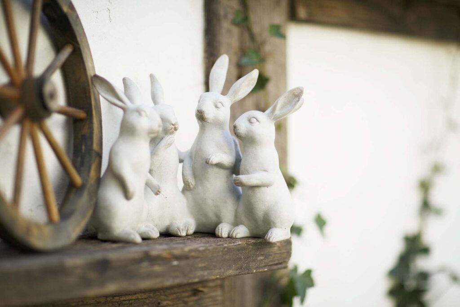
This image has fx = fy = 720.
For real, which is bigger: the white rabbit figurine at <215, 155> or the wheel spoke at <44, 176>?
the white rabbit figurine
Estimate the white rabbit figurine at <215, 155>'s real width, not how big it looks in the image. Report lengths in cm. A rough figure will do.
7 cm
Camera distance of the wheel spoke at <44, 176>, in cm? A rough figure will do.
71 cm
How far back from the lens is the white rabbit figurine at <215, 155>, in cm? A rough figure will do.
83 cm
